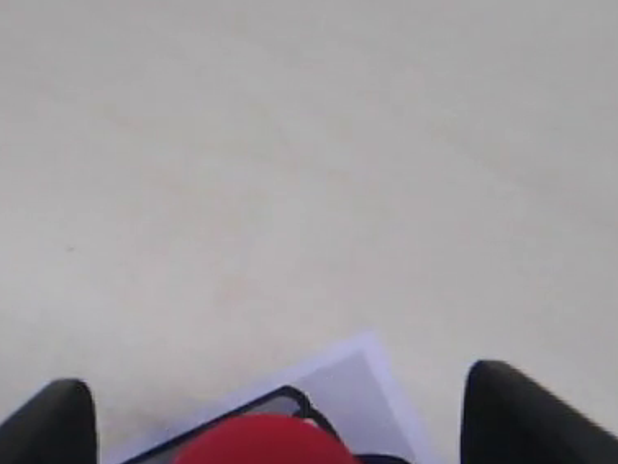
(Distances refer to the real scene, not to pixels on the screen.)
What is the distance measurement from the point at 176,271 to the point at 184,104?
0.04 meters

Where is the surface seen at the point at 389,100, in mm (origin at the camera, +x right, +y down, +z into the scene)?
(19, -31, 192)

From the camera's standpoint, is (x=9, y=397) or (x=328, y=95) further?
(x=328, y=95)

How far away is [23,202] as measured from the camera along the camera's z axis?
0.590 feet

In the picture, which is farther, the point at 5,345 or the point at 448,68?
the point at 448,68

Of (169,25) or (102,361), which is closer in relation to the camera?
(102,361)

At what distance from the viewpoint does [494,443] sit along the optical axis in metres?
0.11

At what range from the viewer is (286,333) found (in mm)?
175

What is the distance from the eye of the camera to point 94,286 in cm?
17.5

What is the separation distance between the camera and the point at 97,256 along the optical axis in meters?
0.18

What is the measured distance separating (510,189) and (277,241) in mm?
54

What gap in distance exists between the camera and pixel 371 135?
0.621 ft

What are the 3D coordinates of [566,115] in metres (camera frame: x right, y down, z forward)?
(0.059, -0.027, 0.193)

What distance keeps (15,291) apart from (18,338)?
1.1 cm

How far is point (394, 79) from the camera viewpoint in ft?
0.64

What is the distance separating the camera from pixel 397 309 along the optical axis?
17.8 centimetres

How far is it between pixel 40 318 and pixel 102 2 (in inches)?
3.11

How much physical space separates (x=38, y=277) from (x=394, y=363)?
80 millimetres

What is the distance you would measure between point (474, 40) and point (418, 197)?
4.2 cm

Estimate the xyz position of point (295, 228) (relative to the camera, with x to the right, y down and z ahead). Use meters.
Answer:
(-0.003, -0.001, 0.182)

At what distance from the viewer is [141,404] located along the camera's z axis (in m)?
0.17
